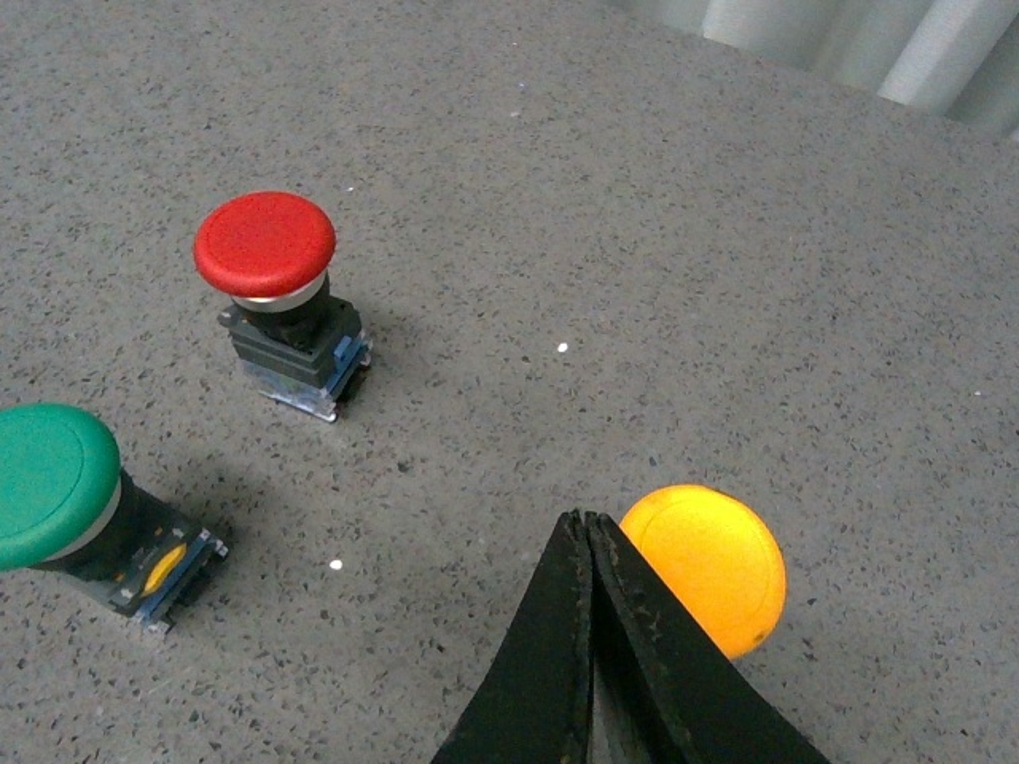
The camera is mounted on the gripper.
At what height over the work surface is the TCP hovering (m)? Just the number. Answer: 0.117
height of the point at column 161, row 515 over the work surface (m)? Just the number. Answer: 0.038
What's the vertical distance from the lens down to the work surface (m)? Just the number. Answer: 0.214
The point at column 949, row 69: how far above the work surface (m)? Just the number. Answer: 0.022
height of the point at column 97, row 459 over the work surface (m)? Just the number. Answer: 0.074
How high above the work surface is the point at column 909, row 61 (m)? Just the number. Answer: 0.018
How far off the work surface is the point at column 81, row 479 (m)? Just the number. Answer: 0.075
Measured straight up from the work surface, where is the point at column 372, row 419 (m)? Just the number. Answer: 0.000
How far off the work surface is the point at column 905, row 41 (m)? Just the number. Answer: 0.022
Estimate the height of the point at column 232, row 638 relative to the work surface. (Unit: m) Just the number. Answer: 0.000
